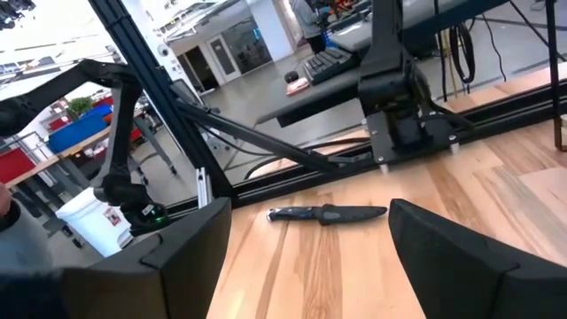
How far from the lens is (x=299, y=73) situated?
1163mm

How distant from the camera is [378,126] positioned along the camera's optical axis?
0.556 m

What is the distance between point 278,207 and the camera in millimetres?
485

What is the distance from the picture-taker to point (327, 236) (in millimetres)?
396

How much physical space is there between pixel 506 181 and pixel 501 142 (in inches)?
3.57

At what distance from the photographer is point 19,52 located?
3663 mm

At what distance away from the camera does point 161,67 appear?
0.483 m

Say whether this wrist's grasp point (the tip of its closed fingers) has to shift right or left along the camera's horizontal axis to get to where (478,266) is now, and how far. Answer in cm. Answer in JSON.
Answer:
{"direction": "right", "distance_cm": 3.3}

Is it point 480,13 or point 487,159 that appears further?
point 480,13

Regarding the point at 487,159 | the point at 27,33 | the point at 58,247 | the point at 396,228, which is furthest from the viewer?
the point at 27,33

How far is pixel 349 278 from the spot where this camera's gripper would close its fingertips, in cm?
24.7

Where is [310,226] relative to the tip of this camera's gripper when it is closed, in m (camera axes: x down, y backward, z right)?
(0.079, -0.319, 0.029)

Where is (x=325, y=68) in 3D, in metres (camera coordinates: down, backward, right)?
(-0.289, -0.905, 0.132)

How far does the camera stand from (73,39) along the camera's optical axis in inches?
153.07

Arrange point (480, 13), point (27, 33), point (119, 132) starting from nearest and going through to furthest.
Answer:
point (119, 132)
point (480, 13)
point (27, 33)

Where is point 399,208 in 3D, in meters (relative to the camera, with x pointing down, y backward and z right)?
(0.017, -0.099, 0.040)

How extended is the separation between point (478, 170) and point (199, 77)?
14.807 ft

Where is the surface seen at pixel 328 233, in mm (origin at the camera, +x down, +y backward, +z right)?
(101, -398, 62)

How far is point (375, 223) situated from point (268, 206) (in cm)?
21.2

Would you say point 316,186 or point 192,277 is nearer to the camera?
point 192,277

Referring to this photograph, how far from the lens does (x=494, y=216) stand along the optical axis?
30.6cm

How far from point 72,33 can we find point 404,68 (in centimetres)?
486.8

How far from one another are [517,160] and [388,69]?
200 millimetres

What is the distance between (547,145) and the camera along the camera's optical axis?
0.359 meters

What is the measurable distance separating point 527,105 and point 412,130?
0.170 metres

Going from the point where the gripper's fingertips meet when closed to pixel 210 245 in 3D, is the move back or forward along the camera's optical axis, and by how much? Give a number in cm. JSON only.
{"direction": "back", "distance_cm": 2.5}

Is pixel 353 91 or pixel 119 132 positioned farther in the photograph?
pixel 353 91
